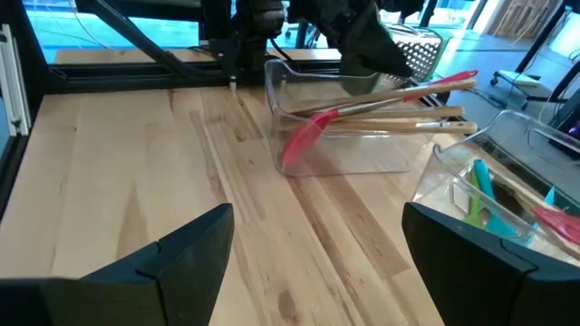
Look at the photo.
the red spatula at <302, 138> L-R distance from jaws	0.002 m to the left
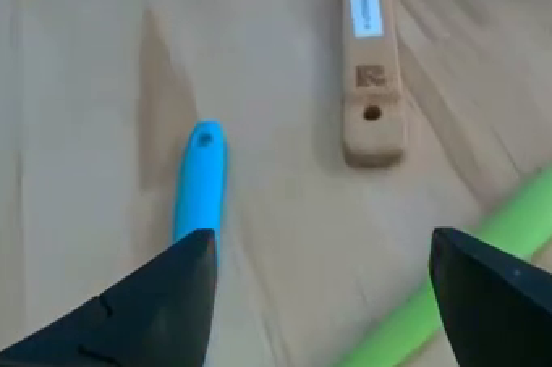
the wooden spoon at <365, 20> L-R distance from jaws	0.026 m to the right
